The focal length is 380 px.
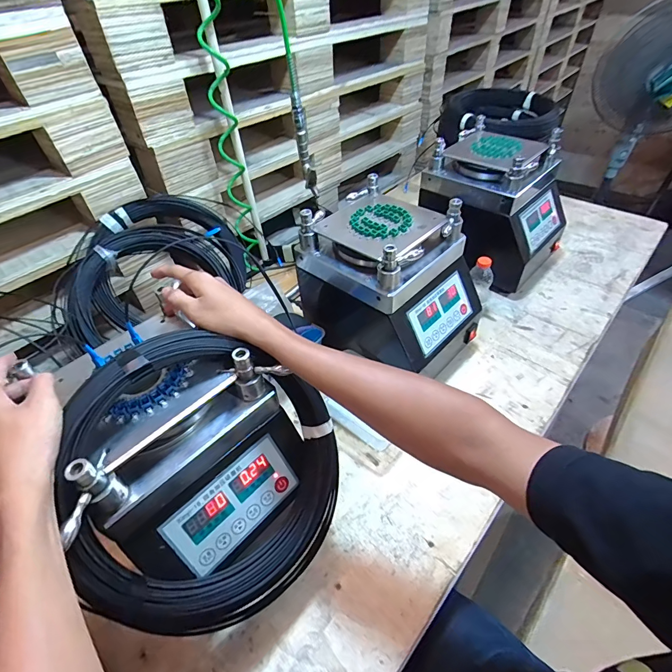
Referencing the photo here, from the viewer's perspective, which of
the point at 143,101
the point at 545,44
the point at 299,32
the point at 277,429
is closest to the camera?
the point at 277,429

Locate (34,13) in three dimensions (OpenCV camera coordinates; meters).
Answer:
(-0.469, -0.502, 0.571)

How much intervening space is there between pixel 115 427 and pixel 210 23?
2.461 feet

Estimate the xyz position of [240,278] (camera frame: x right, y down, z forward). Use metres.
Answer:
(-0.223, -0.133, 0.871)

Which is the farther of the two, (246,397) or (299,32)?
(299,32)

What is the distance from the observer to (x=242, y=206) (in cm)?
92.3

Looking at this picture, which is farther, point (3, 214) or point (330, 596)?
point (3, 214)

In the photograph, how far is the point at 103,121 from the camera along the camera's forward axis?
70.5cm

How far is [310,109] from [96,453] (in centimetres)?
103.2

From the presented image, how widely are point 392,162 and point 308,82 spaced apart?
0.57 metres

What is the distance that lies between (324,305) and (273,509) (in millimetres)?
384

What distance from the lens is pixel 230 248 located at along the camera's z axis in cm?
85.8

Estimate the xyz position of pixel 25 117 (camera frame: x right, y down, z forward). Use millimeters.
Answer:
(-528, -372, 626)

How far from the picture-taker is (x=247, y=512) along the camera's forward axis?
1.492 ft

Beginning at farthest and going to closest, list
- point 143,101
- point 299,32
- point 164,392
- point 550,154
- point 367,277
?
point 299,32, point 550,154, point 143,101, point 367,277, point 164,392

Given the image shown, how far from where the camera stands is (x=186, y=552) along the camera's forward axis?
41.3 cm

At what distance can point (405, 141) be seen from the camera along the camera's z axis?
1.41 m

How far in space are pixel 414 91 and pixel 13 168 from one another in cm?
122.5

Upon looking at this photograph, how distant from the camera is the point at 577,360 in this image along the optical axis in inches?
30.08

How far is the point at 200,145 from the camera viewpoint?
2.779 feet

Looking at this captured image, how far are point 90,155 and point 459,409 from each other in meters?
0.81

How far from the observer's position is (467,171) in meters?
0.83
